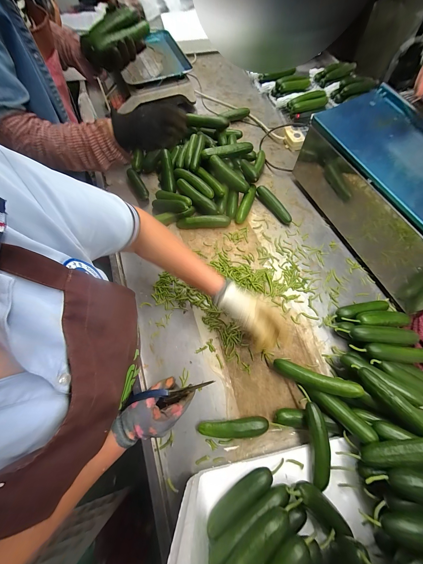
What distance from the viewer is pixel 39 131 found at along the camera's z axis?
0.414m

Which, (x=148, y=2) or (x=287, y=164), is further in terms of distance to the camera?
(x=148, y=2)

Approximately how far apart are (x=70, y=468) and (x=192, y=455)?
0.230m

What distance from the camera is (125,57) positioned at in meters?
0.538

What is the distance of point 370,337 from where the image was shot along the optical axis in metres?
0.380

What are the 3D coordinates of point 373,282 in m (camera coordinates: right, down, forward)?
(0.400, 0.001, 0.489)

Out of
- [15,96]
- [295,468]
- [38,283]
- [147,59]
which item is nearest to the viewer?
[38,283]

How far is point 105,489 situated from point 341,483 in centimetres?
119.4

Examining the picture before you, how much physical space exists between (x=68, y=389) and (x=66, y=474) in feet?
0.336

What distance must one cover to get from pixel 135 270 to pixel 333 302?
19.78 inches

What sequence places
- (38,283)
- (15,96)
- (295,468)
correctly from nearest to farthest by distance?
(38,283), (295,468), (15,96)

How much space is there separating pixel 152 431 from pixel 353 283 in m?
0.529

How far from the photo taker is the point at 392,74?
119.3 centimetres

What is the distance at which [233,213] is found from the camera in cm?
57.9

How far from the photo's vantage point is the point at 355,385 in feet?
1.132

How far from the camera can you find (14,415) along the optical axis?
168mm

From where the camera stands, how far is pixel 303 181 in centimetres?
60.3

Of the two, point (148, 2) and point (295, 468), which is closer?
point (295, 468)

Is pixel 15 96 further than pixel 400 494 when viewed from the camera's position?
Yes

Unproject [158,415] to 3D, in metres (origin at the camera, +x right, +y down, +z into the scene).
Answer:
(-0.084, 0.211, 0.319)

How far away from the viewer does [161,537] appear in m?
0.321

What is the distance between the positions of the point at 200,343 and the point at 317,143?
26.21 inches

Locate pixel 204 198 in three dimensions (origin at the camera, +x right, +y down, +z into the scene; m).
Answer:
(-0.017, -0.227, 0.543)
